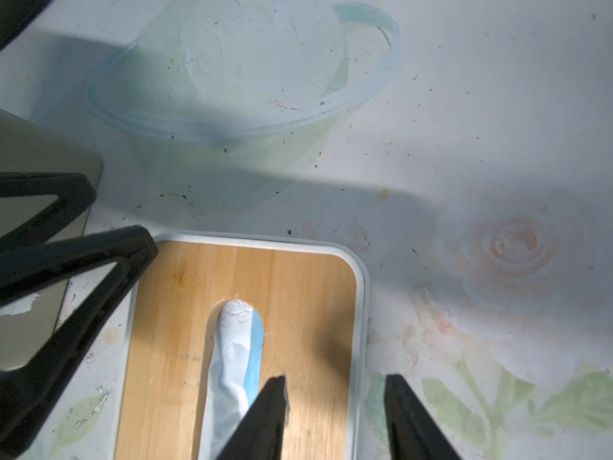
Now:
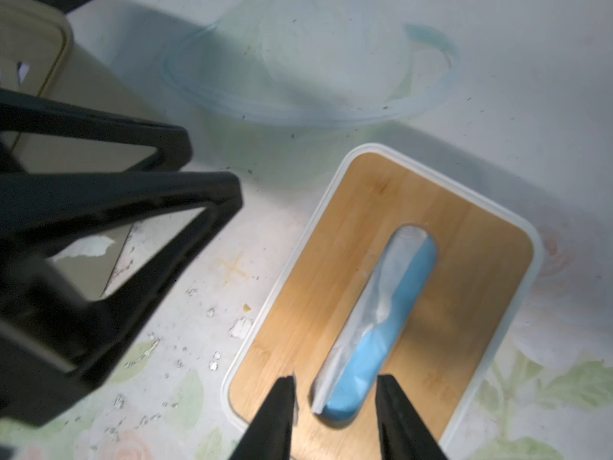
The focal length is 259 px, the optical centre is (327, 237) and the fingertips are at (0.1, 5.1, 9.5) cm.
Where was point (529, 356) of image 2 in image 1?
[515, 373]
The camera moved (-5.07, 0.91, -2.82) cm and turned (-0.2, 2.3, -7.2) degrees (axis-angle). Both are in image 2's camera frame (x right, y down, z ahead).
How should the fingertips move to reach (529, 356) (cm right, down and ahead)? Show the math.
Same point in image 1: (515, 373)
Lens distortion: small
Without the rotation = (515, 373) rotated by (0.2, -2.3, 7.2) degrees = (482, 390)
Parallax in x = 482 - 529 = -47 px
Pixels from centre = 482 - 327 = 155 px
Depth = (focal length · move right - pixels from centre · move ahead) / parallax = (259 · (-5.07) - 155 · (-2.82)) / (-47) = (-1313.13 - (-437.1)) / (-47) = -876.03 / (-47) = 18.6 cm
Right of the camera ≈ 14.5 cm
Down from the camera ≈ 7.9 cm
Offset = (right, down, depth) - fingertips = (14.5, 7.9, 18.6) - (0.1, 5.1, 9.5) = (14.4, 2.8, 9.1) cm
Between the fingers? no
